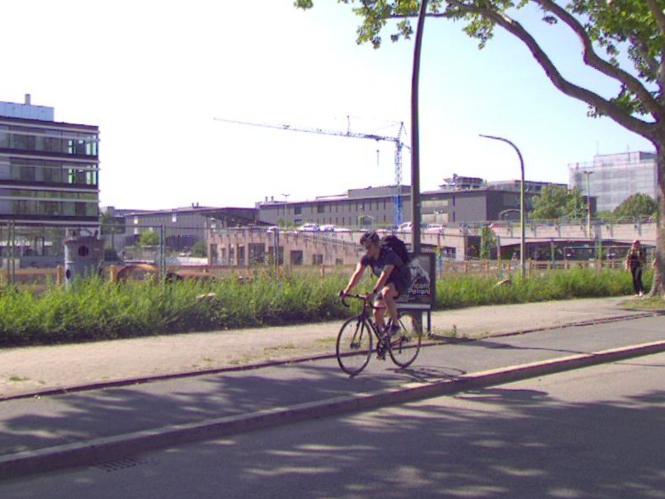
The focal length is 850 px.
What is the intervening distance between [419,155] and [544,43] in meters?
12.5

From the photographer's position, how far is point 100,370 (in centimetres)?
922

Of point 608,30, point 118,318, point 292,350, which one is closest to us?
point 292,350

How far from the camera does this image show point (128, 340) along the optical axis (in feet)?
40.9

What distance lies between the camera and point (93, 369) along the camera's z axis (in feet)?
30.8

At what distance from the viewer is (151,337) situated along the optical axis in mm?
12850

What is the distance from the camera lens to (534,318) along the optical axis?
58.9 feet

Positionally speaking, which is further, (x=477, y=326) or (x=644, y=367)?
(x=477, y=326)

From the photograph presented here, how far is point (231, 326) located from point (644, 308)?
10.2m

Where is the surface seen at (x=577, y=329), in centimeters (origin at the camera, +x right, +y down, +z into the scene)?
(433, 137, 1626)

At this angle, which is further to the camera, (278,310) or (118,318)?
(278,310)

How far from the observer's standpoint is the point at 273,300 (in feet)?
53.7

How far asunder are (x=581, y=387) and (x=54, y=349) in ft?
21.6

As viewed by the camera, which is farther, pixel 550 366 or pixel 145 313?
pixel 145 313

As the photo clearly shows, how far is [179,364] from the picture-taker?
32.7ft

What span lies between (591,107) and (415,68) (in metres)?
13.1

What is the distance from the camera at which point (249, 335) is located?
43.6 ft

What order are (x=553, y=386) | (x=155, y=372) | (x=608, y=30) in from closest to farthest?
(x=155, y=372)
(x=553, y=386)
(x=608, y=30)

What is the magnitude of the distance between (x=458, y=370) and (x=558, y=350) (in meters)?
2.88

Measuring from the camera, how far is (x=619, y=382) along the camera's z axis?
1073 centimetres

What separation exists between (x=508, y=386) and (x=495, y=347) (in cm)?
278

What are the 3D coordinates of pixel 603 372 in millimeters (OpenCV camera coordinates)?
(3409, 1525, 11670)

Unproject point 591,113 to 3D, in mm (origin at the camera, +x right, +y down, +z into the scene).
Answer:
(7317, -3803, 25963)
